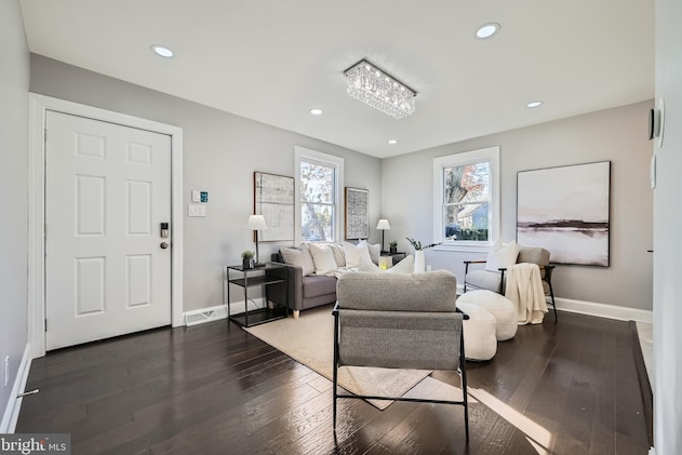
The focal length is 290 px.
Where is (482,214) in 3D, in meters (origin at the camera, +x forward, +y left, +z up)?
(4.59, -2.28, 0.21)

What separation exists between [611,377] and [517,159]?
3.00 metres

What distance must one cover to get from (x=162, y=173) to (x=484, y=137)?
4.50 metres

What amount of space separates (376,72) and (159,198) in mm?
2582

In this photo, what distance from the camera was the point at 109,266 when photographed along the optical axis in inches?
110

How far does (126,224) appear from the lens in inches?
114

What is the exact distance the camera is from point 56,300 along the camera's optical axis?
253cm

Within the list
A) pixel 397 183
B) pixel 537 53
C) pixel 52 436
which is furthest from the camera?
pixel 397 183

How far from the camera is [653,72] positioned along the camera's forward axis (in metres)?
2.62

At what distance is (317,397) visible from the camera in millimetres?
1882

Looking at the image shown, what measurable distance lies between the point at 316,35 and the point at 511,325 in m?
3.04

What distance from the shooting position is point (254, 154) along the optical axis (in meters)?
3.88

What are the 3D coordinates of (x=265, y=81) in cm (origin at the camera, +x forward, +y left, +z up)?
(283, 75, 144)

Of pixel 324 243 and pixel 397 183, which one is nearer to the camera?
pixel 324 243

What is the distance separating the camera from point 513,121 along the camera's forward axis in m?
3.86

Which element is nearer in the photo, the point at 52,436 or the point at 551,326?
the point at 52,436

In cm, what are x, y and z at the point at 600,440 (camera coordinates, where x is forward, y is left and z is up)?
(149, -136, -112)

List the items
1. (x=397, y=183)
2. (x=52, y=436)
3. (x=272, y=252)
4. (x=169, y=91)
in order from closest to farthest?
(x=52, y=436)
(x=169, y=91)
(x=272, y=252)
(x=397, y=183)

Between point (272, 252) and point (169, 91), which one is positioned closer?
point (169, 91)

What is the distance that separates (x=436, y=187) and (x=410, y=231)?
960mm

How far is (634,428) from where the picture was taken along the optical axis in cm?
158

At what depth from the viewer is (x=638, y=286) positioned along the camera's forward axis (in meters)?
3.32

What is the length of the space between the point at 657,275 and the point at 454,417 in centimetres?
122
